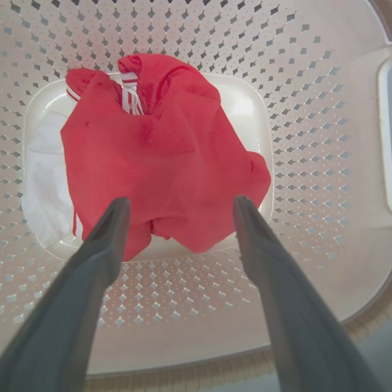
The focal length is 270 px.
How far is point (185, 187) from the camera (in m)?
0.192
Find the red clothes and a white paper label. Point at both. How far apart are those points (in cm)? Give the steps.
Red clothes: pixel (161, 158), depth ≈ 18.9 cm
White paper label: pixel (42, 180), depth ≈ 27.9 cm
Offset across the image ≈ 13.2 cm
Depth offset = 27.9 - 18.9 = 9.0 cm
Straight-line distance = √(offset across the image² + depth offset²) = √(13.2² + 9.0²) = 16.0 cm
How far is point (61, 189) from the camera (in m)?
0.284
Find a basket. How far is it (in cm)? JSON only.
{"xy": [309, 109], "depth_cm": 23.8}
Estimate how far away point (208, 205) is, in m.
0.205
